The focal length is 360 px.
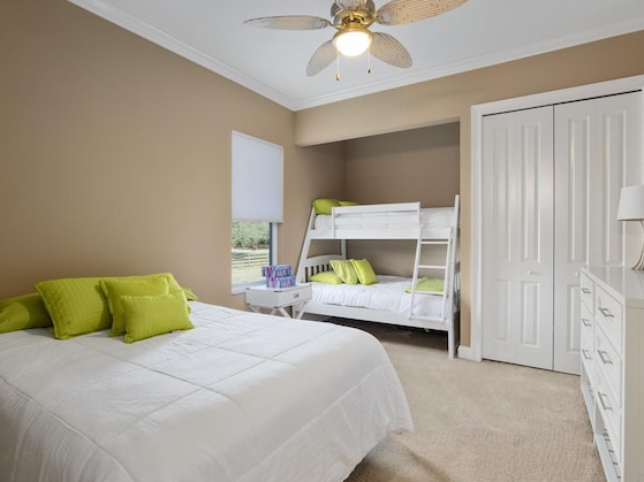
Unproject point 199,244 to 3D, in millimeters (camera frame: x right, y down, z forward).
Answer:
(-1138, 31, 3352)

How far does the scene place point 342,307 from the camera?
4.11 meters

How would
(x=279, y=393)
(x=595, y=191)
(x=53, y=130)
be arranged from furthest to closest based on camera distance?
(x=595, y=191), (x=53, y=130), (x=279, y=393)

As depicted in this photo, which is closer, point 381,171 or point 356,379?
point 356,379

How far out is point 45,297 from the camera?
80.0 inches

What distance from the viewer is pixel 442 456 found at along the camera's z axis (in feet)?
6.49

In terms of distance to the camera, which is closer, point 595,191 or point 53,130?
point 53,130

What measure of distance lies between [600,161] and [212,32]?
10.9 ft

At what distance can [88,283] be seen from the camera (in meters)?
2.18

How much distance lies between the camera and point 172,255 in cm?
311

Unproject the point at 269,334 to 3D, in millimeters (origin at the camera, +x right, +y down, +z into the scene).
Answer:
(-293, 512, 1986)

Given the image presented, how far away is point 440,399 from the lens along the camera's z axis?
2.65 meters

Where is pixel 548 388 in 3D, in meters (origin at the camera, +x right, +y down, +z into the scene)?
(1.76, 1.14, 2.83)

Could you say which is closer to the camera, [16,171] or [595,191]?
[16,171]

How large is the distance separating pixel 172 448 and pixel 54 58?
2.62m

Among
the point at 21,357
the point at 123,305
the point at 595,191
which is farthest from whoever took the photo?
the point at 595,191

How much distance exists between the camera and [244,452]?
115 cm

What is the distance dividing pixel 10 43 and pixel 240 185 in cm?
201

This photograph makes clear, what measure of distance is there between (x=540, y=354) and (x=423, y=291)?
1.12 metres

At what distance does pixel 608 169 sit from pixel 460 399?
2.18m

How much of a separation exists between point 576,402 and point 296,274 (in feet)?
9.72

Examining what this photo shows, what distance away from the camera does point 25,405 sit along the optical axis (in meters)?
1.26

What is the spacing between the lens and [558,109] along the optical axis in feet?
10.2
